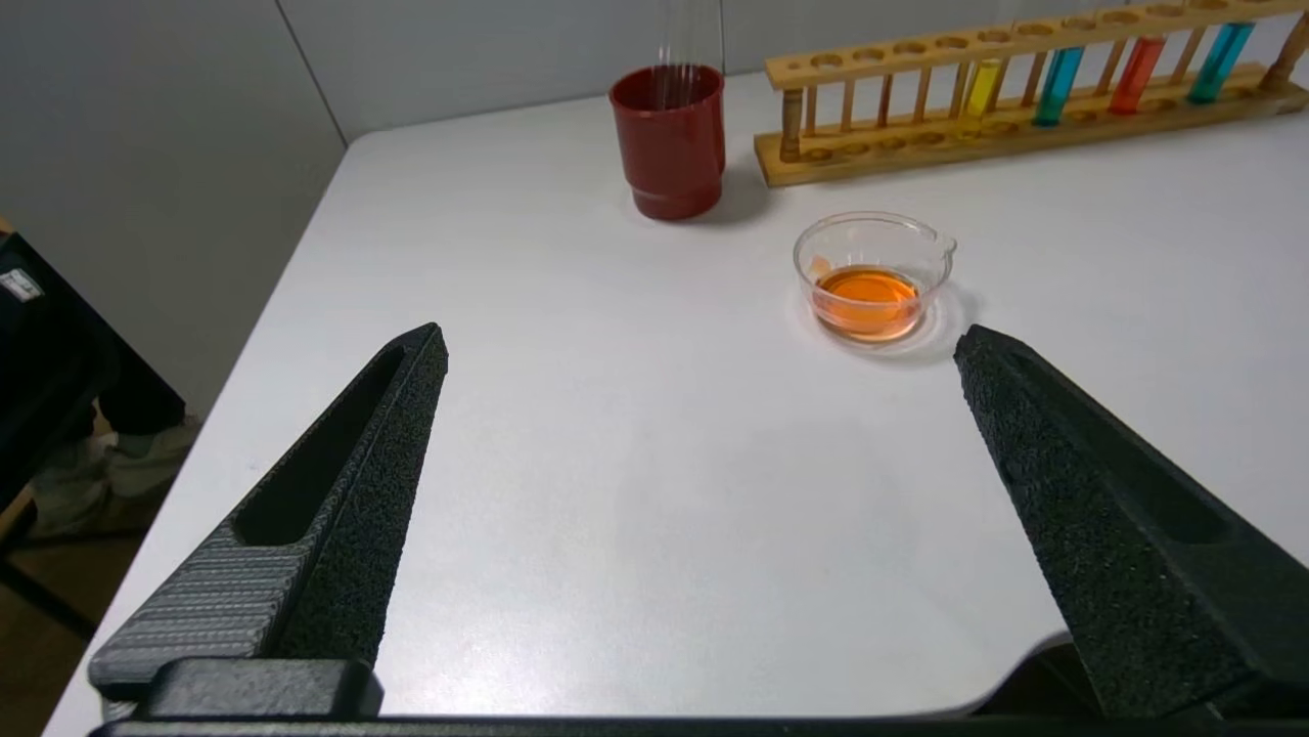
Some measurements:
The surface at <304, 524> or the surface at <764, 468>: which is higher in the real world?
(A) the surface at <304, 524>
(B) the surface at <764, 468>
(A) the surface at <304, 524>
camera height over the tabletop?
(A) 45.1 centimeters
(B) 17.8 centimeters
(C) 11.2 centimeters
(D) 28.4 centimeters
(D) 28.4 centimeters
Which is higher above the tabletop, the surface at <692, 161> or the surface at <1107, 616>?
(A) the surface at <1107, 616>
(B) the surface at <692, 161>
(A) the surface at <1107, 616>
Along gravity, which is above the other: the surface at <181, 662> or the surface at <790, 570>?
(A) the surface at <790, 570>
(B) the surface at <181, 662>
(B) the surface at <181, 662>
